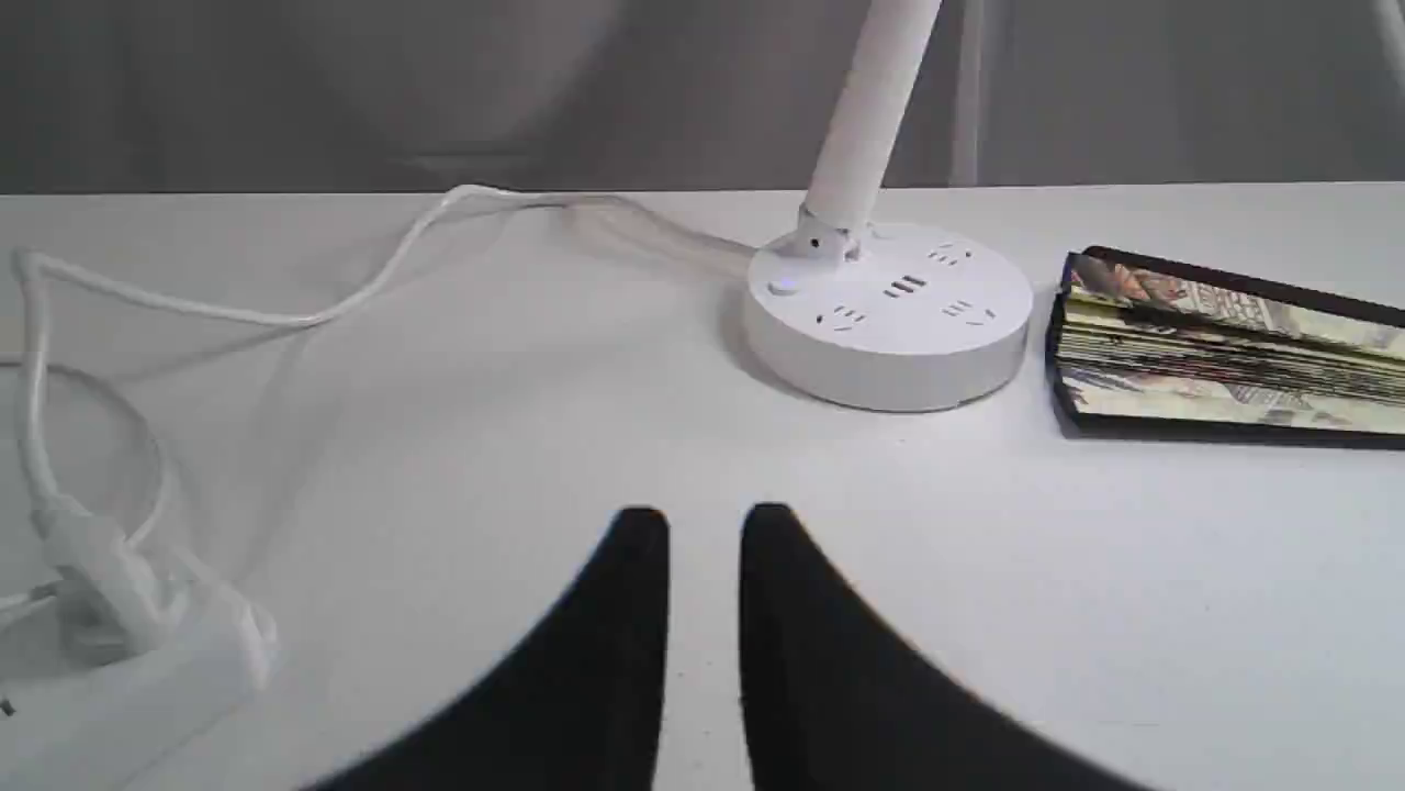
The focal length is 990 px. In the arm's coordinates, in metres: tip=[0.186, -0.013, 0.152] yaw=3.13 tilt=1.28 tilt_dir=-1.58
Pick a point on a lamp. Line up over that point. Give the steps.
Lamp: pixel (888, 318)
Where the gripper would land: below the picture
Gap right in the picture ≈ 0.096 m
Gap up in the picture ≈ 0.298 m
Picture right, in the arm's axes = (cos(yaw), sin(yaw)) = (cos(3.13), sin(3.13)) = (-1.000, 0.012)
Picture up, in the arm's axes = (-sin(yaw), cos(yaw)) = (-0.012, -1.000)
Move = gap right * picture right + gap up * picture up = 0.096 * (-1.000, 0.012) + 0.298 * (-0.012, -1.000) = (-0.100, -0.297) m
Goal = tip + move = (0.186, -0.013) + (-0.100, -0.297) = (0.086, -0.310) m
Length of the move = sqrt((-0.100)^2 + (-0.297)^2) = 0.313 m
Lined up already (within 0.02 m)? 0.313 >= 0.02, so no
